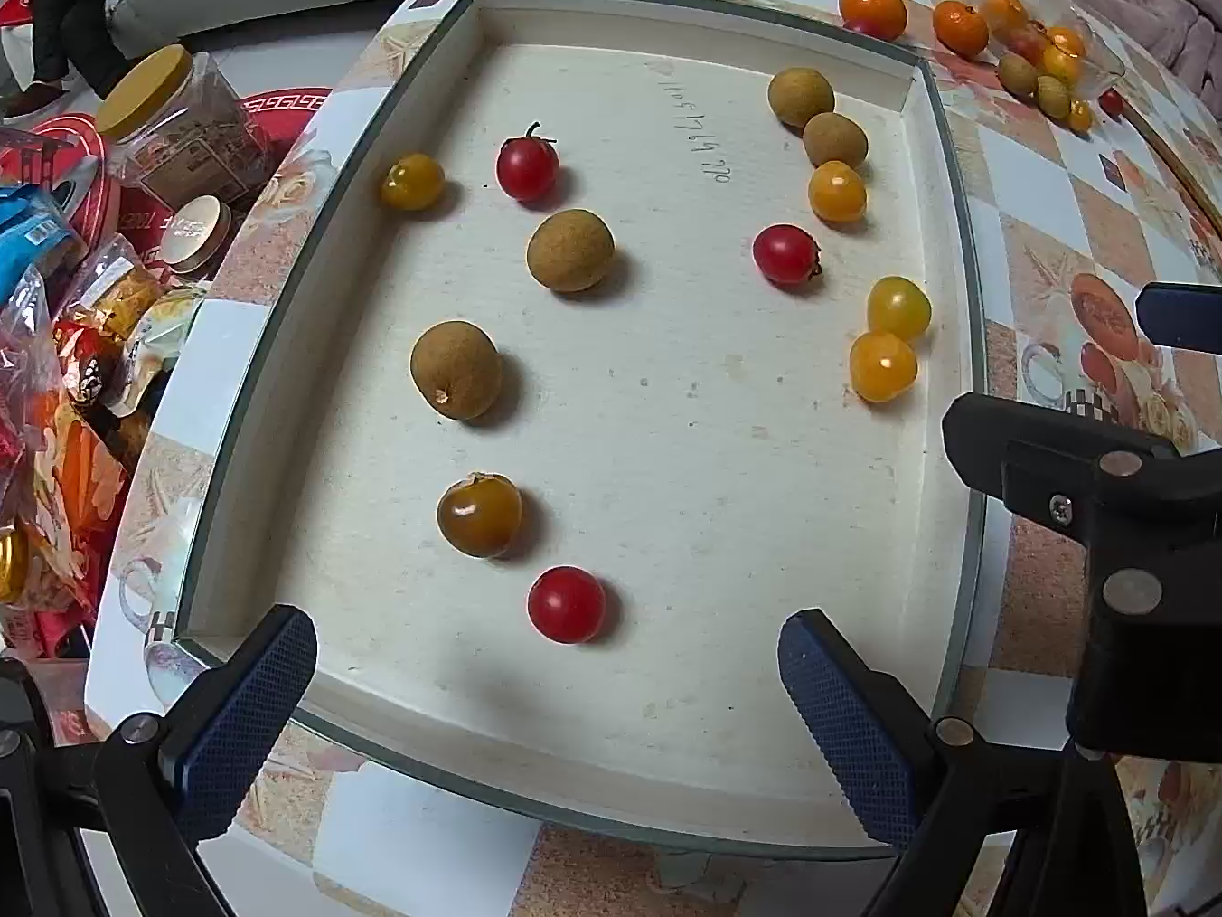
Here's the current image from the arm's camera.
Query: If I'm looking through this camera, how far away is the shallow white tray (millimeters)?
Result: About 146 millimetres.
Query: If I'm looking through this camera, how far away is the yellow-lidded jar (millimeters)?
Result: About 334 millimetres.
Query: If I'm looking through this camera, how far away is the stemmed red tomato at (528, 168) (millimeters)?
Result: About 172 millimetres.
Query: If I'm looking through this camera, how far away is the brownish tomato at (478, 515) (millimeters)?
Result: About 141 millimetres.
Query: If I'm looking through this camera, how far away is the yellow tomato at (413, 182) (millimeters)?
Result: About 178 millimetres.
